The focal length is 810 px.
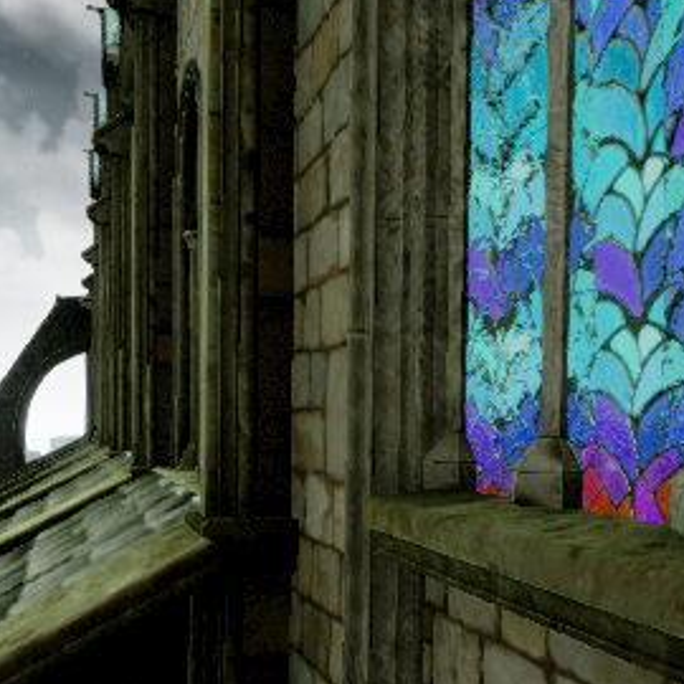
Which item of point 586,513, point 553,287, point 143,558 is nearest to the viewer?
point 586,513

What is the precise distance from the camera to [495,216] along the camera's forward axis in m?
4.17

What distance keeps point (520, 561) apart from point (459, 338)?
1.54 meters

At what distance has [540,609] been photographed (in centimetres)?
240

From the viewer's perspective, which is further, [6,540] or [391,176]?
[6,540]

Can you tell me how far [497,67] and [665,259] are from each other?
2322cm

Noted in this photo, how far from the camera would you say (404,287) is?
398 centimetres

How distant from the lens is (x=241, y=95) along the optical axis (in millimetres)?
5129

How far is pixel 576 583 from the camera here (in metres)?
2.12

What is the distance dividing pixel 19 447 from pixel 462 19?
123 feet

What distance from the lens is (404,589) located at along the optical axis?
383 cm

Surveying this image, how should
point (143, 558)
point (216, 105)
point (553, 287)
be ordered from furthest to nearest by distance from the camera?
point (216, 105) > point (143, 558) > point (553, 287)

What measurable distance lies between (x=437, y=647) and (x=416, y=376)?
1290 millimetres

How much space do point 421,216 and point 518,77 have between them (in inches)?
40.8

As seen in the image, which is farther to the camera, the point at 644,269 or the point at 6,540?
the point at 644,269

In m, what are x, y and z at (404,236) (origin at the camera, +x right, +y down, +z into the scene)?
(0.32, -0.48, 4.00)

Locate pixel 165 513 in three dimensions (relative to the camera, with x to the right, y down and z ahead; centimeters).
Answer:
(-138, 141, 658)

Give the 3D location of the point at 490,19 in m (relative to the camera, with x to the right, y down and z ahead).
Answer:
(0.76, -1.55, 4.18)

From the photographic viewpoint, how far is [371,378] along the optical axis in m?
3.95

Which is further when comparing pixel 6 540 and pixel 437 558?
pixel 6 540

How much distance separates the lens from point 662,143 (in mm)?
21022

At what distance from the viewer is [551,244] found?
10.0ft

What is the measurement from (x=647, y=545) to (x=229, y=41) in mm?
4159
